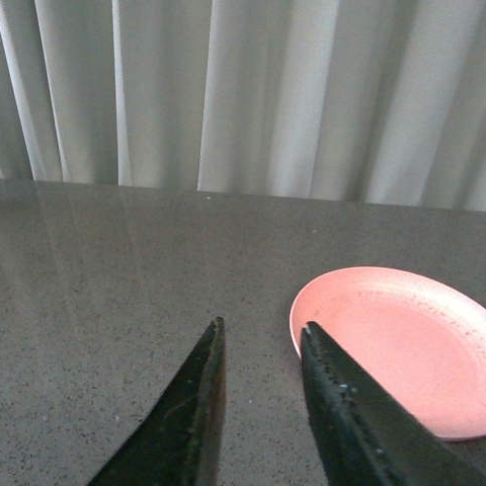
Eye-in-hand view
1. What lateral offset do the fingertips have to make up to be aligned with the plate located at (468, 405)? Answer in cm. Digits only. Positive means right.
21.2
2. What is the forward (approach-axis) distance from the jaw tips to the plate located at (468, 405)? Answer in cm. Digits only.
16.5
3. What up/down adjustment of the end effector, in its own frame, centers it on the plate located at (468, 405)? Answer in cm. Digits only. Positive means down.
23.4
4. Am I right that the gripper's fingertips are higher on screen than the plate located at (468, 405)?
yes
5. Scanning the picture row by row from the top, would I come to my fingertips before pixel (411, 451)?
yes
